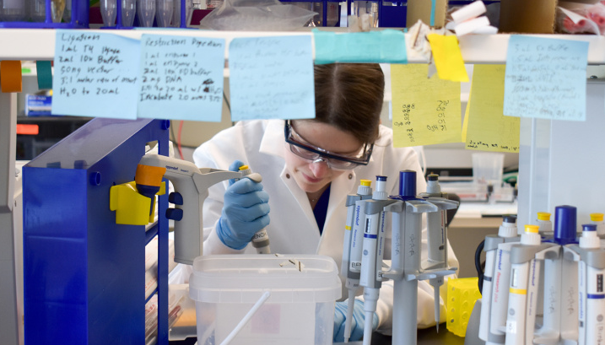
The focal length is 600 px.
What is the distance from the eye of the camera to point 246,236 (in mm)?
1602

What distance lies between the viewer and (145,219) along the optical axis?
997 millimetres

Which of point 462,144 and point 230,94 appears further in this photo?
point 462,144

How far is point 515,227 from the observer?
85 cm

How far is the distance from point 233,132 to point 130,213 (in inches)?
44.3

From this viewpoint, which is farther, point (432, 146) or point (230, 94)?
point (432, 146)

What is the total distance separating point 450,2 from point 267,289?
22.9 inches

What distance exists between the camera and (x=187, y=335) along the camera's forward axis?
1.28 metres

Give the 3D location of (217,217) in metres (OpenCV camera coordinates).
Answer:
(-0.28, 0.15, 2.00)

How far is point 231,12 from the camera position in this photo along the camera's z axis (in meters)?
0.96

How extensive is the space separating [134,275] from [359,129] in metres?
0.71

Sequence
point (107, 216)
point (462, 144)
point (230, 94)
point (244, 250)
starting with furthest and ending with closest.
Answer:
point (462, 144), point (244, 250), point (107, 216), point (230, 94)

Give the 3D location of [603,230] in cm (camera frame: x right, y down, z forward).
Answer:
(44, 9, 87)

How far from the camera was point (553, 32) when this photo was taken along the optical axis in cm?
84

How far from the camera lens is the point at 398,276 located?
100cm

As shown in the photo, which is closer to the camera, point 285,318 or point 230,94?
point 230,94

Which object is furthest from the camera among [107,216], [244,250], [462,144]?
[462,144]

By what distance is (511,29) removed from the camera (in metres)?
0.88

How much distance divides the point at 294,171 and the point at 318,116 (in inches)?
13.4

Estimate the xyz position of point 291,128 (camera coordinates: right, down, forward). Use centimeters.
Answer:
(-3, -11, 152)

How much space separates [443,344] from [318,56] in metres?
0.79

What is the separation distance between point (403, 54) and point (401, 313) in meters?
0.46

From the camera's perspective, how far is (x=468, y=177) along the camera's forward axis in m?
3.56
